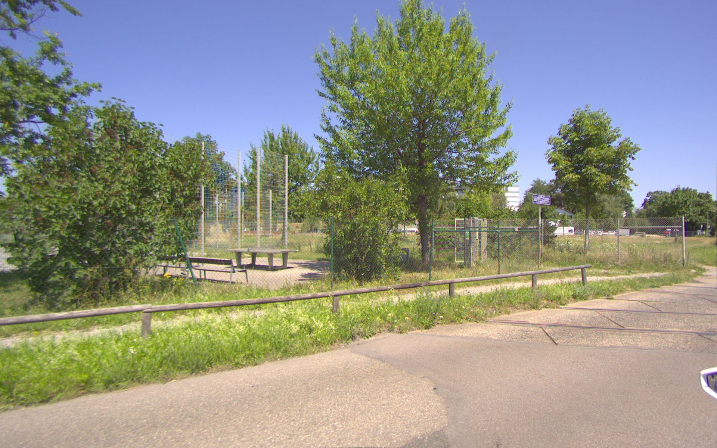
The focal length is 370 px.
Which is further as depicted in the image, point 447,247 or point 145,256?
point 447,247

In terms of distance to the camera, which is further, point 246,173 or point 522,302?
point 246,173

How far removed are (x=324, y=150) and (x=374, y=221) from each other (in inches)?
211

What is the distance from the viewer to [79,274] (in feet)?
21.4

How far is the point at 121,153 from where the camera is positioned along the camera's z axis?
7.35 meters

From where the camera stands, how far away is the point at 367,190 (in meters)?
10.2

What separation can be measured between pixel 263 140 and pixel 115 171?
21993mm

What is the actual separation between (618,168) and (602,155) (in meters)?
1.22

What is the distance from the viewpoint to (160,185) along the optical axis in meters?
8.16

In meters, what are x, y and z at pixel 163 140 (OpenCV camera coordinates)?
(-4.55, -1.92, 8.46)

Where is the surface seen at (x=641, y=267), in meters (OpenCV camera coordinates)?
(10.63, 1.49, 13.97)

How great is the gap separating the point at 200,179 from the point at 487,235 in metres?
14.3

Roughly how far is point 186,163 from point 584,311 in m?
8.83

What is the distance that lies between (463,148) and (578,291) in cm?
651

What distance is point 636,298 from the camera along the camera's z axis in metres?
8.12

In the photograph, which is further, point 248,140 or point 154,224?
point 248,140

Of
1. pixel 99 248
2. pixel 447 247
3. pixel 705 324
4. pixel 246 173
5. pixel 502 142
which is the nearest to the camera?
pixel 705 324

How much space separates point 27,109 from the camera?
28.6ft

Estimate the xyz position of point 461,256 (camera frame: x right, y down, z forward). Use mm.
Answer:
(4906, 1418, 18032)

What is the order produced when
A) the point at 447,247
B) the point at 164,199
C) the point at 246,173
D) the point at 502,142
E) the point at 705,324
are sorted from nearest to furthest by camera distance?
1. the point at 705,324
2. the point at 164,199
3. the point at 502,142
4. the point at 447,247
5. the point at 246,173

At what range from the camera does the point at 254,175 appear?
26319 millimetres

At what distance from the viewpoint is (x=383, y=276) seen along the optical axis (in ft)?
34.3

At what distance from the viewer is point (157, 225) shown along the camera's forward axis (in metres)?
7.56
